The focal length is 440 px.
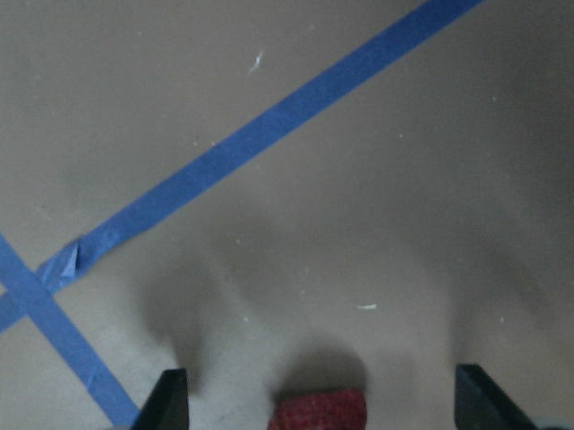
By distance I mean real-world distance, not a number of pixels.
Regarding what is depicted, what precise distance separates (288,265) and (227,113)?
5.3 cm

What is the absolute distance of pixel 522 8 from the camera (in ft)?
0.46

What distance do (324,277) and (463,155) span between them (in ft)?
0.20

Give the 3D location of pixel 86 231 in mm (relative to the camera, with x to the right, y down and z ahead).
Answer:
(-64, 5, 140)

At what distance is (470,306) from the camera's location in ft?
0.50

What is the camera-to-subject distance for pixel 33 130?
0.14 meters

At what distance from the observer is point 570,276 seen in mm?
153

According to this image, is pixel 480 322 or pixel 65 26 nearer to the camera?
pixel 65 26

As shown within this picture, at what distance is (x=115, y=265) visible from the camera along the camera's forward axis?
14.2cm

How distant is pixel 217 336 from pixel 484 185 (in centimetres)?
10.3

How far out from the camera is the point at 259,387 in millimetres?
150

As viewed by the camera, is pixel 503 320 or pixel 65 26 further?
pixel 503 320

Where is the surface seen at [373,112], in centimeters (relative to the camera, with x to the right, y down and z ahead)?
(2.8, -3.3, 14.2)

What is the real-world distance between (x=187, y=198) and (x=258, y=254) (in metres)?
0.03

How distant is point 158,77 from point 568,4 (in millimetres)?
133

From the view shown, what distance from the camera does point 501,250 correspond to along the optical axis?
15.0cm

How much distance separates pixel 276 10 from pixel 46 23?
69mm

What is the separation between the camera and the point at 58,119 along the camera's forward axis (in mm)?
135

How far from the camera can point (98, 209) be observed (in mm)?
139

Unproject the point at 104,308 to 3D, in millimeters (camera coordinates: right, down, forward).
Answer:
(-60, 31, 143)
